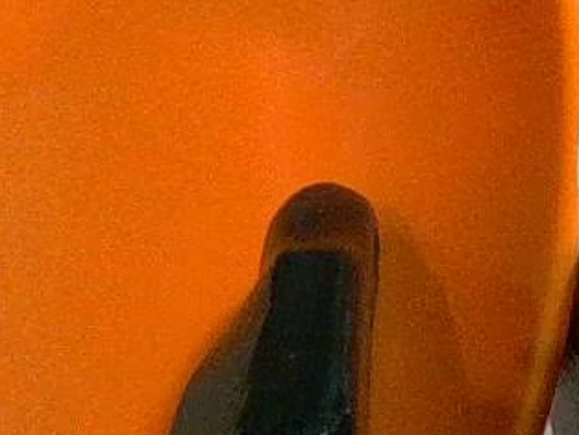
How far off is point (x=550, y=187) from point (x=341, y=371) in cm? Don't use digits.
three centimetres

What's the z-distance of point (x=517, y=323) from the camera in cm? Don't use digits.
eight centimetres

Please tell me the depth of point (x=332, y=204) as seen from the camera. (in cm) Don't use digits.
nine centimetres

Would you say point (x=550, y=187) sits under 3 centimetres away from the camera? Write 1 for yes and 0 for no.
0

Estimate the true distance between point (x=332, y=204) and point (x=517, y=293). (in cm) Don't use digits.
two centimetres

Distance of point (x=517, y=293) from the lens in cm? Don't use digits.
eight centimetres

